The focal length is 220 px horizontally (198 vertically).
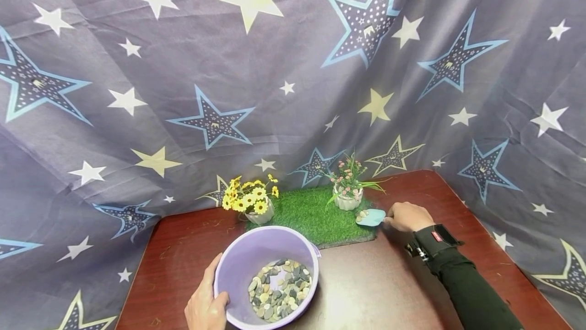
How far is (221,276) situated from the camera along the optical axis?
1.491ft

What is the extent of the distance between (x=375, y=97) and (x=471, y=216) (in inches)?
18.81

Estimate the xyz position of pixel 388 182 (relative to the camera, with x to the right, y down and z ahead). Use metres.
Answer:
(0.296, 0.068, 0.781)

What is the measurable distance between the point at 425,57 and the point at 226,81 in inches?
15.87

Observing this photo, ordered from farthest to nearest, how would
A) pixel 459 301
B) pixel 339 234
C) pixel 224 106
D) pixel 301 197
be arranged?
1. pixel 301 197
2. pixel 339 234
3. pixel 224 106
4. pixel 459 301

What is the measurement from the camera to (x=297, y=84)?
48.2 cm

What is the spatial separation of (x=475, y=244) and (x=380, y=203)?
25.9 centimetres

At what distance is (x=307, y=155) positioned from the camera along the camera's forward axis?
2.118 ft

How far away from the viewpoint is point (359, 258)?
606 mm

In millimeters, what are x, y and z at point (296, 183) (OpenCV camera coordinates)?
(-22, 67, 752)

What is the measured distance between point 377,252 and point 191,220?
2.020 ft

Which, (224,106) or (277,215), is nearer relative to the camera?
(224,106)

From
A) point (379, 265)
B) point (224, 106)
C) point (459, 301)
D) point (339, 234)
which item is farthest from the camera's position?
point (339, 234)

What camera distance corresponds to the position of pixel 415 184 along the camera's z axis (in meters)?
0.763

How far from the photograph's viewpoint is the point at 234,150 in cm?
60.4

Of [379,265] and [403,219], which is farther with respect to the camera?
[379,265]

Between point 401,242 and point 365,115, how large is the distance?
15.52 inches

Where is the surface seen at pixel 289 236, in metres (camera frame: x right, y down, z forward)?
(-0.031, 0.181, 0.510)

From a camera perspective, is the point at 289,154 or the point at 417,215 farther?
the point at 289,154

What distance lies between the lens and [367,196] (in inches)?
29.17

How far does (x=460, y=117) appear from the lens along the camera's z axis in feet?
1.989

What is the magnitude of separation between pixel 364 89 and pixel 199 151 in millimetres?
455

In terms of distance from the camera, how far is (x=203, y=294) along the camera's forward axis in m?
0.402
